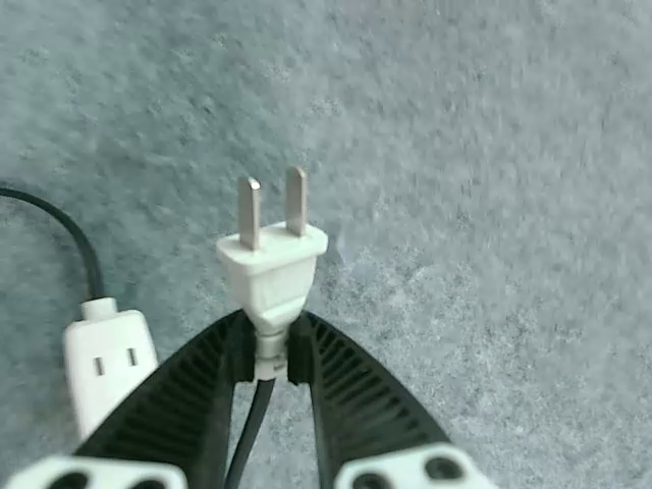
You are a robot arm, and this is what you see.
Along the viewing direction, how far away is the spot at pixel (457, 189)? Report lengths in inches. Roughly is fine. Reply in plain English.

Seen from the camera, the spot at pixel (457, 189) lies at a depth of 11 in.

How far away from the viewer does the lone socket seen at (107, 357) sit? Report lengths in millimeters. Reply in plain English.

The depth of the lone socket seen at (107, 357) is 184 mm.

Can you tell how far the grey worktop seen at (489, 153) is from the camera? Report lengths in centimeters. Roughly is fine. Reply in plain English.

From the lens, the grey worktop seen at (489, 153) is about 29 cm away.

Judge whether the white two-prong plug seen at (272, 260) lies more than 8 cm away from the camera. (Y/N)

Y

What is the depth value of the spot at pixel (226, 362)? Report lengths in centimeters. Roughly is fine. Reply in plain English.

The spot at pixel (226, 362) has a depth from the camera of 11 cm.

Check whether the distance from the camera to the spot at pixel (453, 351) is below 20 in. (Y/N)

Y

